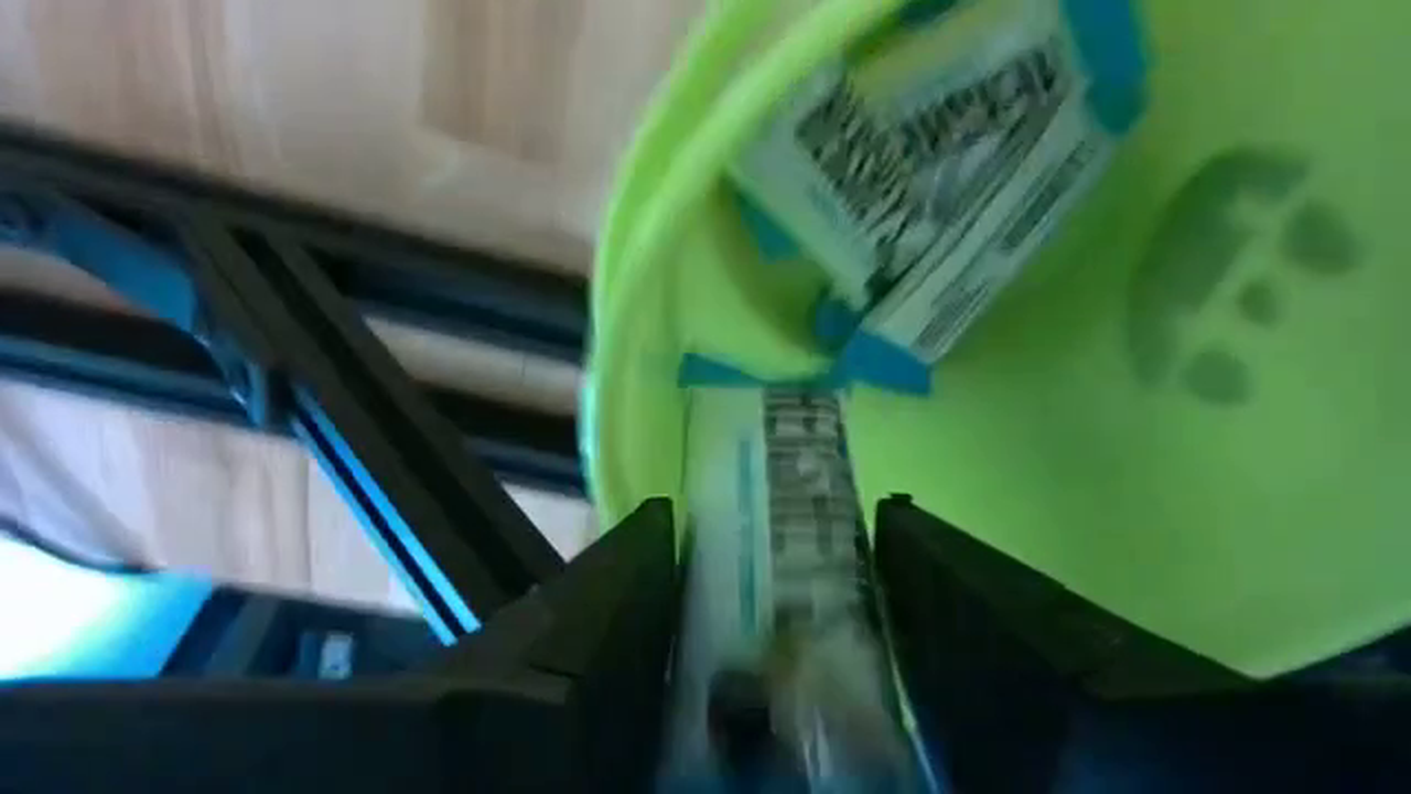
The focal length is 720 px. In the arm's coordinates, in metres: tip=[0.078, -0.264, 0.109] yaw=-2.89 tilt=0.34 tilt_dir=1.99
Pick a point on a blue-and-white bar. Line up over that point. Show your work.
Blue-and-white bar: pixel (777, 497)
Spot straight below the gripper: (725, 217)
Gap right in the picture ≈ -0.002 m
Gap up in the picture ≈ 0.010 m (measured parallel to the ground, though from here the point appears below the landing spot)
Picture right, in the arm's axes = (cos(yaw), sin(yaw)) = (cos(-2.89), sin(-2.89)) = (-0.969, -0.249)
Picture up, in the arm's axes = (-sin(yaw), cos(yaw)) = (0.249, -0.969)
Move = gap right * picture right + gap up * picture up = -0.002 * (-0.969, -0.249) + 0.010 * (0.249, -0.969) = (0.004, -0.009) m
New position = tip + move = (0.078, -0.264) + (0.004, -0.009) = (0.082, -0.273) m
Length of the move = sqrt(0.004^2 + (-0.009)^2) = 0.010 m
Lined up before moving (within 0.02 m)? 0.010 < 0.02, so yes
